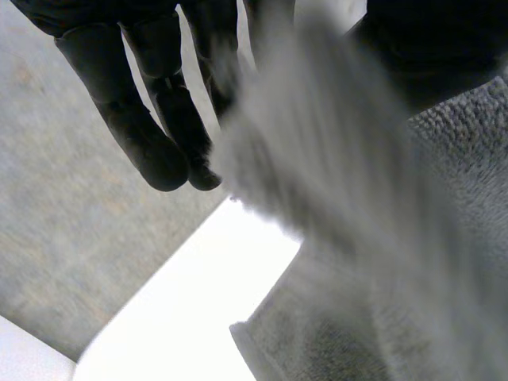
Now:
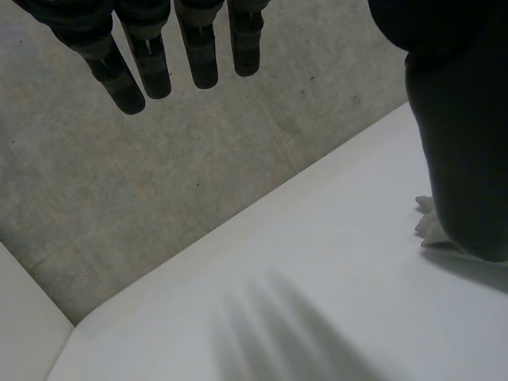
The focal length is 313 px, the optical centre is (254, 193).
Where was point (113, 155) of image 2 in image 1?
[75, 174]
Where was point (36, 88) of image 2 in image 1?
out of view
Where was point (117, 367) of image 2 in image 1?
out of view
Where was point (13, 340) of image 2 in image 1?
out of view
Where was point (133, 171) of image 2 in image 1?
[100, 187]
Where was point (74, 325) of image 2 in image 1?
[74, 362]
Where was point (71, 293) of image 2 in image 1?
[63, 329]
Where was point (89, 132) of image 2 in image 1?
[41, 156]
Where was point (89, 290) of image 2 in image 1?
[82, 322]
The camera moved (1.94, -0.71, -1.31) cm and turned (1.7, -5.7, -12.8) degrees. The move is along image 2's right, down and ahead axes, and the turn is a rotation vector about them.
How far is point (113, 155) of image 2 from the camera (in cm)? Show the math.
Match in image 1: (75, 174)
Lens distortion: small
With the camera's turn undone = (75, 174) rotated by (-1.7, 5.7, 12.8) degrees = (121, 150)
Disparity in x = 121 - 113 = 8 px, too small to triangulate
Depth by eye ≈ 61.1 cm
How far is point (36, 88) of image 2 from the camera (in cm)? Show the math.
Match in image 1: out of view, so can't triangulate
Depth by eye ≈ 56.5 cm
